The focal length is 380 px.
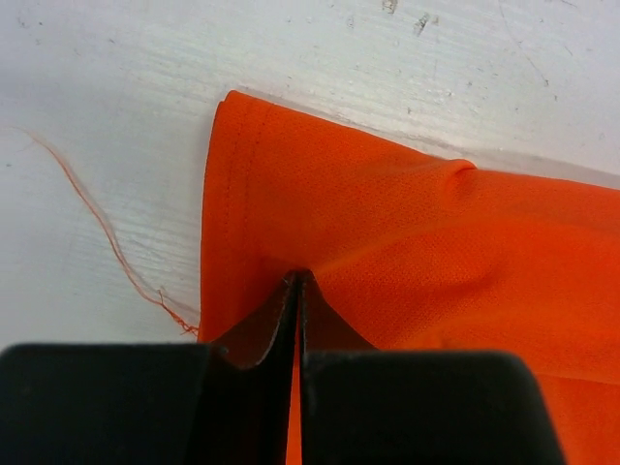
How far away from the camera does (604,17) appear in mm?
140

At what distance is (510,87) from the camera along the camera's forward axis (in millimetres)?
143

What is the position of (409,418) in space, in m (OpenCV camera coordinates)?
(0.008, 0.015, 0.031)

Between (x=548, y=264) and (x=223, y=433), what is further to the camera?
(x=548, y=264)

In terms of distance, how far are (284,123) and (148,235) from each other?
65mm

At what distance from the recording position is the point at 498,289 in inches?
6.00

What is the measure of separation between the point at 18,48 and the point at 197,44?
5.6 centimetres

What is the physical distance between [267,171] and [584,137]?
0.420 ft

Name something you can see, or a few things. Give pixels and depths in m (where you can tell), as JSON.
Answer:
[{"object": "loose orange thread", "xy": [111, 242]}, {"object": "orange cloth", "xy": [418, 232], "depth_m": 0.145}]

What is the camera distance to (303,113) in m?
0.14

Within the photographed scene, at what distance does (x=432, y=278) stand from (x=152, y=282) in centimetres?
11.0

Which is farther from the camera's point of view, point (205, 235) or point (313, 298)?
point (205, 235)

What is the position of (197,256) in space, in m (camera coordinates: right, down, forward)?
(-0.046, 0.008, 0.145)

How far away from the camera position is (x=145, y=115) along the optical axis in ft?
0.43

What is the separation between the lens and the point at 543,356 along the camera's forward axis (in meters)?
0.17

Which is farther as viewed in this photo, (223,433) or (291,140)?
(291,140)

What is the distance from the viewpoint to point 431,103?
0.14m

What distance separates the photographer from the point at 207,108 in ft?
0.43
